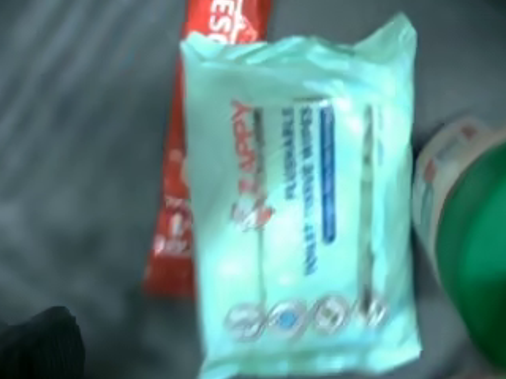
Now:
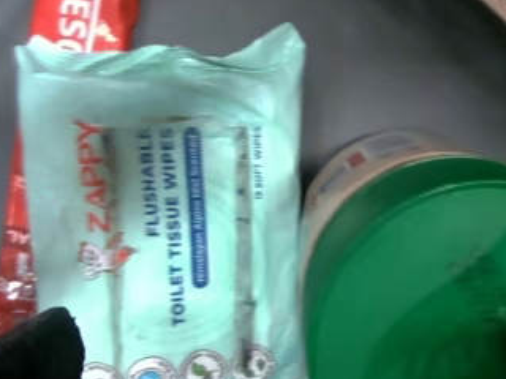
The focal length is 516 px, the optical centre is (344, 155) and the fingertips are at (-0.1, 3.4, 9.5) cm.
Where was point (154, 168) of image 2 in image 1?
[294, 140]
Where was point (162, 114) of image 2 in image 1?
[302, 95]
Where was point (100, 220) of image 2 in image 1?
[249, 185]
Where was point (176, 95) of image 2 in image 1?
[314, 78]
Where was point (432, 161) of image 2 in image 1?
out of view
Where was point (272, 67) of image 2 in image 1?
[391, 53]
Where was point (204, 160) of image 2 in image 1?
[336, 133]
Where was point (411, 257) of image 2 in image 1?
out of view
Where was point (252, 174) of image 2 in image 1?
[375, 145]
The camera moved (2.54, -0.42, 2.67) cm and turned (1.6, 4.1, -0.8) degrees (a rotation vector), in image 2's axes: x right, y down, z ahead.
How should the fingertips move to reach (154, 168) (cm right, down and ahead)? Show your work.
Same point in image 1: (294, 140)
Lens distortion: small
Without the rotation = (294, 140) rotated by (-1.6, -4.1, 0.8) degrees = (257, 153)
Disparity in x = 257 - 154 = 103 px
Pixels from centre = 257 - 344 = -87 px
Depth = (focal length * move right - pixels from centre * move ahead) / disparity = (516 * 2.54 - (-87) * 2.67) / 103 = (1310.64 - (-232.29)) / 103 = 1542.93 / 103 = 15.0 cm
Right of the camera = (x - centre x) * depth / focal length = (154 - 344) * 15.0 / 516 = -5.5 cm
Down from the camera = (y - centre y) * depth / focal length = (168 - 155) * 15.0 / 516 = 0.4 cm
From the fingertips = (right, down, depth) - fingertips = (-5.5, 0.4, 15.0) - (-0.1, 3.4, 9.5) = (-5.4, -3.0, 5.5) cm
Between the fingers? no
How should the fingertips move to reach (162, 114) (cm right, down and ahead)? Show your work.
Same point in image 1: (302, 95)
Lens distortion: small
Without the rotation = (302, 95) rotated by (-1.6, -4.1, 0.8) degrees = (265, 108)
Disparity in x = 265 - 162 = 103 px
Pixels from centre = 265 - 344 = -79 px
Depth = (focal length * move right - pixels from centre * move ahead) / disparity = (516 * 2.54 - (-79) * 2.67) / 103 = (1310.64 - (-210.93)) / 103 = 1521.57 / 103 = 14.8 cm
Right of the camera = (x - centre x) * depth / focal length = (162 - 344) * 14.8 / 516 = -5.2 cm
Down from the camera = (y - centre y) * depth / focal length = (114 - 155) * 14.8 / 516 = -1.2 cm
From the fingertips = (right, down, depth) - fingertips = (-5.2, -1.2, 14.8) - (-0.1, 3.4, 9.5) = (-5.1, -4.6, 5.3) cm
Between the fingers? no
